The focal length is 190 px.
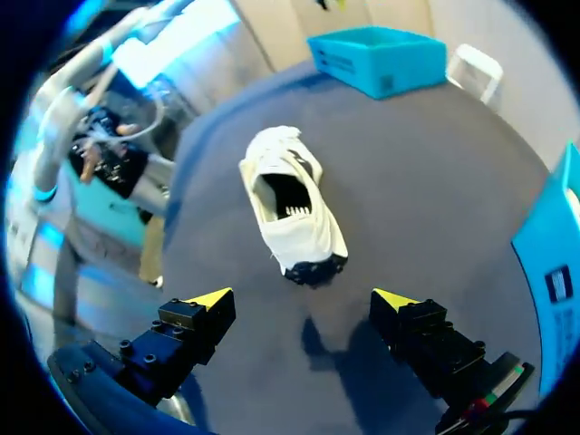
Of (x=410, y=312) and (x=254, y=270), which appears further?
(x=254, y=270)

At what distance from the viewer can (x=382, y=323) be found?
85 millimetres

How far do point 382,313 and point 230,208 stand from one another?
1.096 feet

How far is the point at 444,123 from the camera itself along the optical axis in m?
0.281

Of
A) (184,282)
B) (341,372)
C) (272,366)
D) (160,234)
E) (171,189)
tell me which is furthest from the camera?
(160,234)

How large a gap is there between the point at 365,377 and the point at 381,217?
0.216 metres

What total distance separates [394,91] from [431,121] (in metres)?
0.135

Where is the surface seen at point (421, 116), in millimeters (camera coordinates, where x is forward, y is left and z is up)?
(306, -257, 230)

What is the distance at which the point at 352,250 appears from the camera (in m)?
0.248

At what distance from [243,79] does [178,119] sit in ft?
2.669

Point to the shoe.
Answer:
(290,212)

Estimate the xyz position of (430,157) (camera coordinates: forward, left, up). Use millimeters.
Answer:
(263, -222, 114)

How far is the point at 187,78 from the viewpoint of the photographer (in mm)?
1210

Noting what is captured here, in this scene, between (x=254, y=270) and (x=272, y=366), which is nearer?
(x=272, y=366)

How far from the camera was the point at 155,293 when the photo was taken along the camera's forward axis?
0.560m

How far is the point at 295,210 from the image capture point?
10.12 inches

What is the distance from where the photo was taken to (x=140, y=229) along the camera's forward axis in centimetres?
177.5

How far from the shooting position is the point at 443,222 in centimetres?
21.7
